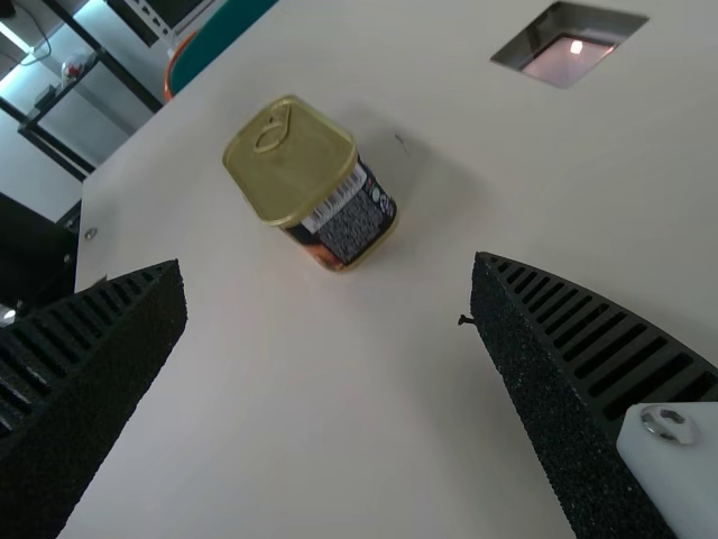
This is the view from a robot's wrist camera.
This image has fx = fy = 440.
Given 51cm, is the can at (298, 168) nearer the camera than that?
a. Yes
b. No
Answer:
a. Yes
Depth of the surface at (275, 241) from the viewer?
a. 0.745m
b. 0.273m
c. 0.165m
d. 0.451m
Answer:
b. 0.273m
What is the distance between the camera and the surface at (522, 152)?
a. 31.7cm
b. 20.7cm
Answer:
b. 20.7cm
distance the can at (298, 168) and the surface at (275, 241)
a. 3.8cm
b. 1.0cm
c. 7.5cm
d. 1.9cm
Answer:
c. 7.5cm
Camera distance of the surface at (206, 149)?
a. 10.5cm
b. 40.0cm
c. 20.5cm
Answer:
b. 40.0cm
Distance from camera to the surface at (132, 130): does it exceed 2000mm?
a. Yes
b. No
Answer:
a. Yes
